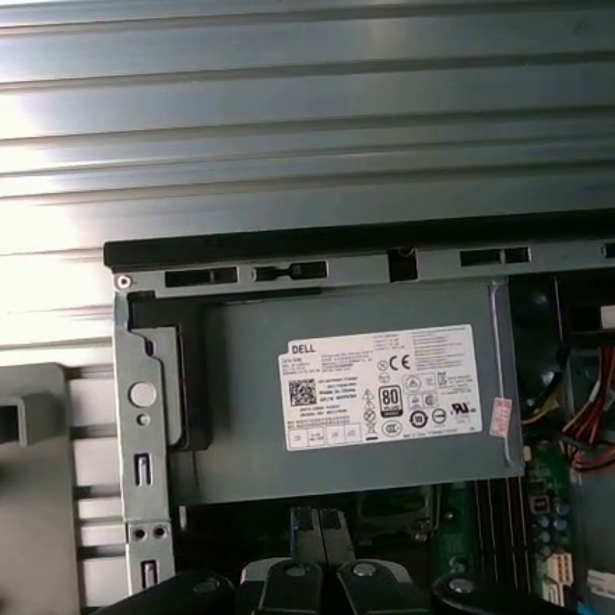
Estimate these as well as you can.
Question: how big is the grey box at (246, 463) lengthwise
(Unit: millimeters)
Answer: 120

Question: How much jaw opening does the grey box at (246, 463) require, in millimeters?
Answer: 78

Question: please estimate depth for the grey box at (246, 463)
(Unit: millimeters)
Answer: 213

